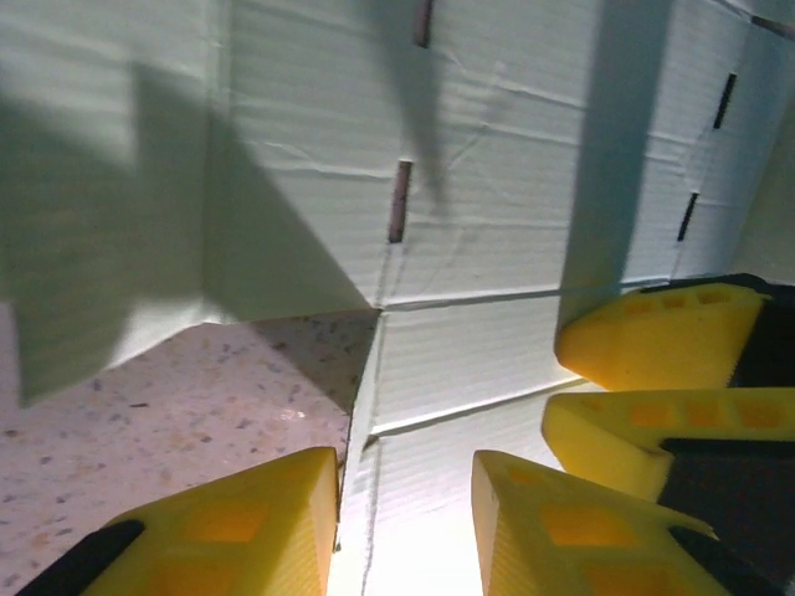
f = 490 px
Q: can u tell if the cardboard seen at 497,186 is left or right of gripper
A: Easy: right.
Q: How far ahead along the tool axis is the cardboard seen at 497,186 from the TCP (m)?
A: Around 0.069 m forward.
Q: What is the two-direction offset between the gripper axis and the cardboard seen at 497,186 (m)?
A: You'd move 0.026 m right and 0.039 m up.
